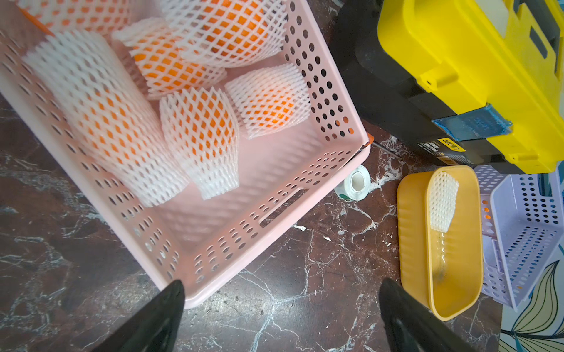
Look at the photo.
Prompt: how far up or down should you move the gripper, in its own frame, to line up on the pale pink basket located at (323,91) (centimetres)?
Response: Go 6.4 cm up.

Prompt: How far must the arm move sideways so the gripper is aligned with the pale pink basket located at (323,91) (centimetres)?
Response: I'd say 5.4 cm to the right.

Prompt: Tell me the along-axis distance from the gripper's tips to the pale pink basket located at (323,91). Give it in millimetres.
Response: Approximately 211 mm.

